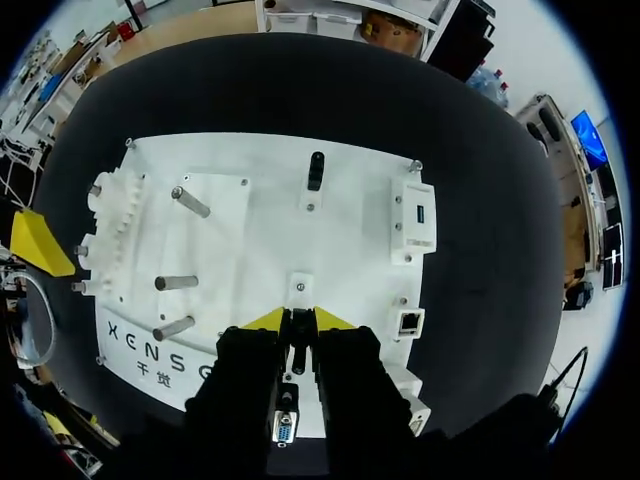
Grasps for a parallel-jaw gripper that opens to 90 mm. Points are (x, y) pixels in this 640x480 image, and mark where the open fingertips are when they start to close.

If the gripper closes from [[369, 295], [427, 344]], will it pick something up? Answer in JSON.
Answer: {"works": true}

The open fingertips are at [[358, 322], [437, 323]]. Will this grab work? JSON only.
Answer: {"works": true}

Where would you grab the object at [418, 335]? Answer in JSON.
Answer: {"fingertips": [[375, 324], [427, 319]]}

